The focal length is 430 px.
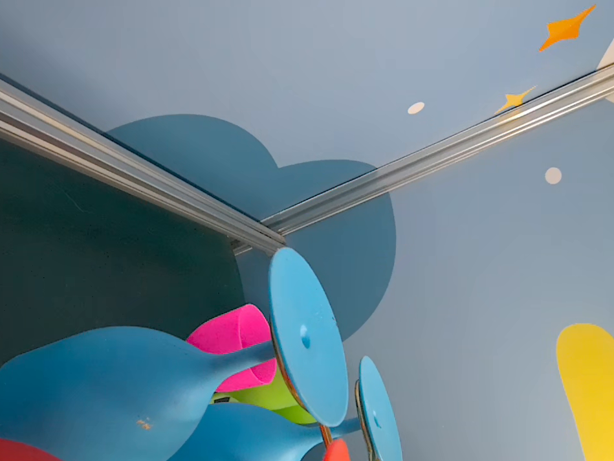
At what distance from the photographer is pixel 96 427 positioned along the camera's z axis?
7.49 inches

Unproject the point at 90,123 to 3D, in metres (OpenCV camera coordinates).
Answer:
(-0.237, -0.102, 0.500)

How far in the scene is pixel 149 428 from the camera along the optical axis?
196 mm

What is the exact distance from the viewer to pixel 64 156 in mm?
439

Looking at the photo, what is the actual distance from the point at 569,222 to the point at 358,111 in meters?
0.40

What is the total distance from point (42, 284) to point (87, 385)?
0.29 meters

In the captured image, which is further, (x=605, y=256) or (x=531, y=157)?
(x=531, y=157)

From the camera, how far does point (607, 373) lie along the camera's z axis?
2.207ft

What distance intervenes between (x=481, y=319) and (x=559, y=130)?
317 mm

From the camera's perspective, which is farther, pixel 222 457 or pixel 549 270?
pixel 549 270

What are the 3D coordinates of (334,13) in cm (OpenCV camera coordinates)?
(2.6, -18.8, 46.2)

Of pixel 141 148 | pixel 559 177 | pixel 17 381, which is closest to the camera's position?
pixel 17 381

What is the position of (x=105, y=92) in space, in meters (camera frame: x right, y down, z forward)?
(-0.202, -0.123, 0.466)

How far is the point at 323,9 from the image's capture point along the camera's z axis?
45.3 centimetres

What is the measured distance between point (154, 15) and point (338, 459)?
0.39 metres

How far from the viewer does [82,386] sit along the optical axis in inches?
7.73

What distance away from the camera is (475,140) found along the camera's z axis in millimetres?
789

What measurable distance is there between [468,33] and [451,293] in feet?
1.29

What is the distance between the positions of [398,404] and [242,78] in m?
0.57

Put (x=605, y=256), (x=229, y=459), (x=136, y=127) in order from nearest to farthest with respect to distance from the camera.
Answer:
(x=229, y=459), (x=136, y=127), (x=605, y=256)

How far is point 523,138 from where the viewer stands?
783 millimetres

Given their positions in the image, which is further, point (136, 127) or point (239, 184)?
point (239, 184)

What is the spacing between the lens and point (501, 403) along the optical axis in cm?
71.3
